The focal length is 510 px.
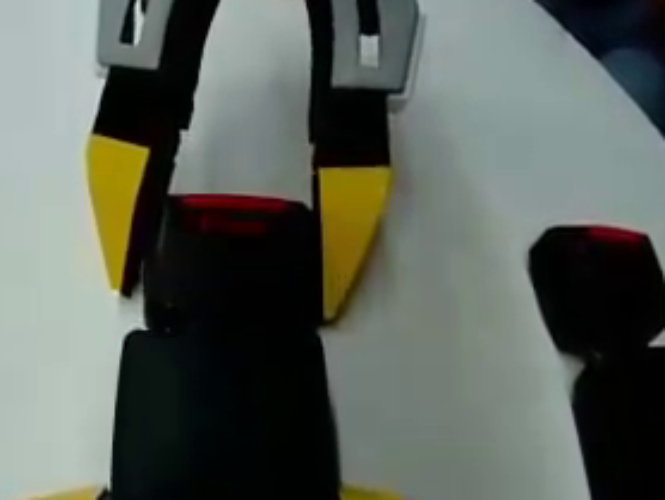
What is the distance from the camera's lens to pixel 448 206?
0.682 ft

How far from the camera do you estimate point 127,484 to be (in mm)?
92

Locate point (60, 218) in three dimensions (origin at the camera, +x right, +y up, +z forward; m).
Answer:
(-0.101, 0.012, 0.171)

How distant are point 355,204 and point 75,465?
108 millimetres

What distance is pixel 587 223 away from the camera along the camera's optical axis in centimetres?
22.0

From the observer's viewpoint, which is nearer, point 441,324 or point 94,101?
point 441,324

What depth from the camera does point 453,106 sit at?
0.259 m

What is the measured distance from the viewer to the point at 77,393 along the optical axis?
13.1cm

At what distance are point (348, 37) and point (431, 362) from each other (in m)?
0.103

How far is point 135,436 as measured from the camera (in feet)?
0.324

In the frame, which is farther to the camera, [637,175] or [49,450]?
[637,175]

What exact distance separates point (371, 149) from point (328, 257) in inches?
1.31

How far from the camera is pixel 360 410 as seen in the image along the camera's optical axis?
0.478 ft

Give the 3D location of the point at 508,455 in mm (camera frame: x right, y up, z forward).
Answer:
(58, -63, 144)

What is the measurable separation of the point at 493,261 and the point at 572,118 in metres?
0.150

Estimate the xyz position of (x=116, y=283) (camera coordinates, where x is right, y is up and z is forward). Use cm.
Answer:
(-6.8, -1.1, 14.9)

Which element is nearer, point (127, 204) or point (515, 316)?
point (127, 204)

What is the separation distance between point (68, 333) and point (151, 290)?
0.034 m

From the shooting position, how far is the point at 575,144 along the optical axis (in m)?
0.262

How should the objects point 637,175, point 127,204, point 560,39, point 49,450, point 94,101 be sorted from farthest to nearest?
1. point 560,39
2. point 637,175
3. point 94,101
4. point 127,204
5. point 49,450

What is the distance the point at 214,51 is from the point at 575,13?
1.053 metres

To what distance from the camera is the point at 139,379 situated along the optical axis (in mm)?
110

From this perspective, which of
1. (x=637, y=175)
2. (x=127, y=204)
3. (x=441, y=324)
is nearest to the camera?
(x=127, y=204)
